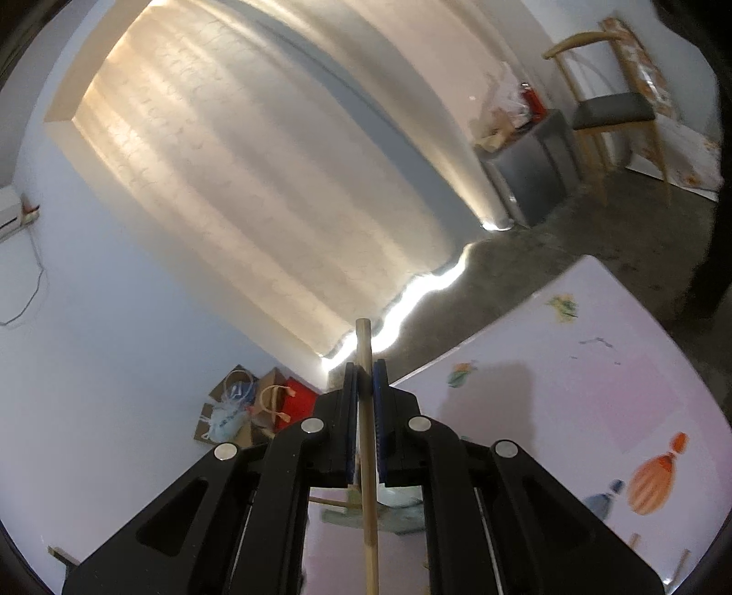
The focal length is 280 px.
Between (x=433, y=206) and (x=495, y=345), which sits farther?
(x=433, y=206)

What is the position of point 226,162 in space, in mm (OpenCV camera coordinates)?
(-604, -615, 1035)

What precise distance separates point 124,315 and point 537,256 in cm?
206.2

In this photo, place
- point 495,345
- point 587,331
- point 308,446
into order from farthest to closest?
point 495,345, point 587,331, point 308,446

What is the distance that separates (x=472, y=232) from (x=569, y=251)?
54.7 cm

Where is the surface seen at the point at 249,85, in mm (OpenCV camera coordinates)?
(-501, -948, 891)

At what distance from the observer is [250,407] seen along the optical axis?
127.3cm

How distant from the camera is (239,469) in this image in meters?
0.061

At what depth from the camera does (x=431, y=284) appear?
1467mm

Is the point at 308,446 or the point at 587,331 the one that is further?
the point at 587,331

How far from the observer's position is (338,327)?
155.0 centimetres

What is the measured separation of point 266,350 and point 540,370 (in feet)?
4.752

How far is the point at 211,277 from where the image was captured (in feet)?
4.240

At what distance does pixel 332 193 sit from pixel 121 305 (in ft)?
4.183

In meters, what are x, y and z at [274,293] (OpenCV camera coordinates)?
(-0.453, -0.042, 1.389)

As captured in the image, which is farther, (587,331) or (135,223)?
(135,223)

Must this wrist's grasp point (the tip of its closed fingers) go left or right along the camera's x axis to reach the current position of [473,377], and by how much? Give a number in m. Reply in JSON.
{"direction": "right", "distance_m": 0.155}

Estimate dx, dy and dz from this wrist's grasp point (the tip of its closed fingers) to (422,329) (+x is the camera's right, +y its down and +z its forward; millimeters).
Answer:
(278, 93, 1189)

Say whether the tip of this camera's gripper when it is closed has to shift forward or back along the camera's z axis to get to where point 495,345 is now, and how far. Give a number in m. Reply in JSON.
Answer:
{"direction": "forward", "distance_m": 0.248}

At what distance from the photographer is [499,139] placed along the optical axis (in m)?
1.011

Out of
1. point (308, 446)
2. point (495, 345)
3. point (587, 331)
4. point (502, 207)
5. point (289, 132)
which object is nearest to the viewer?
point (308, 446)

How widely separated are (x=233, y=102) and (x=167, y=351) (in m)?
1.269

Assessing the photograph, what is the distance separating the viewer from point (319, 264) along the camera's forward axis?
1345 mm

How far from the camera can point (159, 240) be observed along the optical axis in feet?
3.731

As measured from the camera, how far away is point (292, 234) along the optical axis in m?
1.246

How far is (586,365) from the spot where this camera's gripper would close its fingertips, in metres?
0.292

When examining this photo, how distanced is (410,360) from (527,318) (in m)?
0.917
